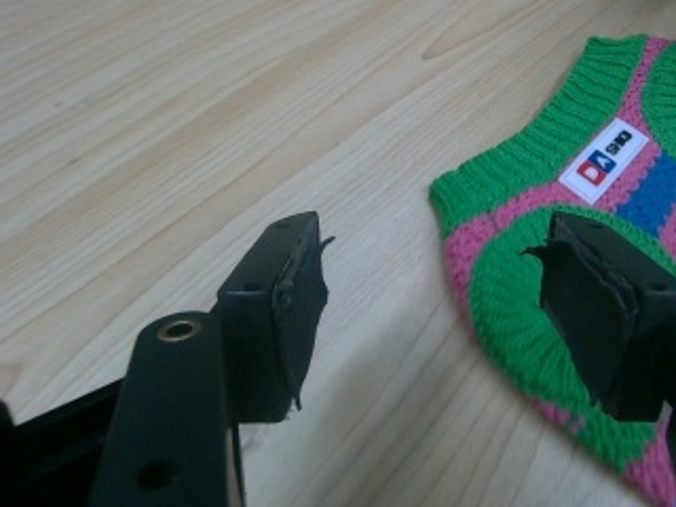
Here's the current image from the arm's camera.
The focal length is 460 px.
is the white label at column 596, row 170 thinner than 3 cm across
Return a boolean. true
